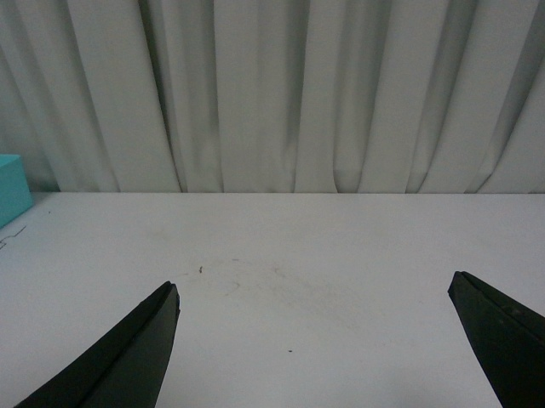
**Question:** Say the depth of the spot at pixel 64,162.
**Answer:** 63.7 centimetres.

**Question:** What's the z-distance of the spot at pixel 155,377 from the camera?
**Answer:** 8.8 centimetres.

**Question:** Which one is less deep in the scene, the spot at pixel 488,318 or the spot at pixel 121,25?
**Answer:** The spot at pixel 488,318.

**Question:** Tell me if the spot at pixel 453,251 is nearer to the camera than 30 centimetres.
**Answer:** No.

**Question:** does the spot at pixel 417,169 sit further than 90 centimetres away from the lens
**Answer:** No.

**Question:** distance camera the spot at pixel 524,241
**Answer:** 55.2 centimetres.

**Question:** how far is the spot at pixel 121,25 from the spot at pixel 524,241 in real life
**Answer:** 72.0 centimetres.

